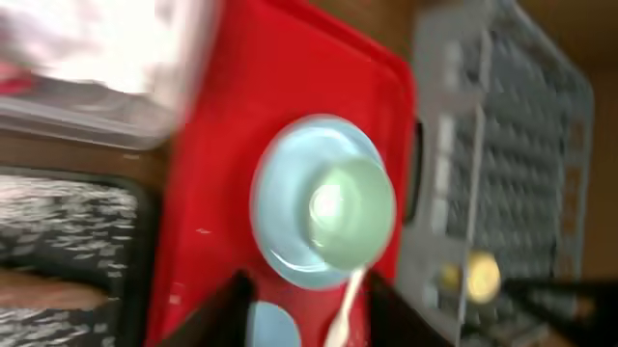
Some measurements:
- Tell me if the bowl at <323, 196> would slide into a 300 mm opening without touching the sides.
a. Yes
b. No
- a. Yes
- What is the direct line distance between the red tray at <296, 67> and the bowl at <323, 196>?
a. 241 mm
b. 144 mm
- b. 144 mm
